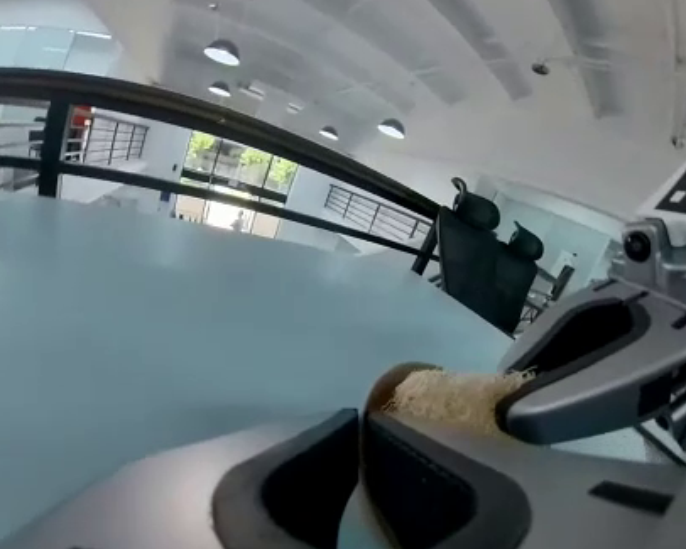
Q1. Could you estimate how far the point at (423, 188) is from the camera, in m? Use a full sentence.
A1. Along the camera's viewing axis, the point at (423, 188) is 5.312m out.

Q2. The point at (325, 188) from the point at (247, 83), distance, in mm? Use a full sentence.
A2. As the crow flies, the point at (325, 188) to the point at (247, 83) is 3141mm.

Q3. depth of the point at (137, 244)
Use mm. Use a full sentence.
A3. The z-distance from the camera to the point at (137, 244) is 328mm.

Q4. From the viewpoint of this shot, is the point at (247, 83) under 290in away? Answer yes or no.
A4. yes

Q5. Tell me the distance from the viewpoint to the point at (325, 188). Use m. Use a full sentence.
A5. The distance from the camera to the point at (325, 188) is 6.634m.

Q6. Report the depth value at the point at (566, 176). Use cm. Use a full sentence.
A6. The z-distance from the camera to the point at (566, 176) is 310.8cm.

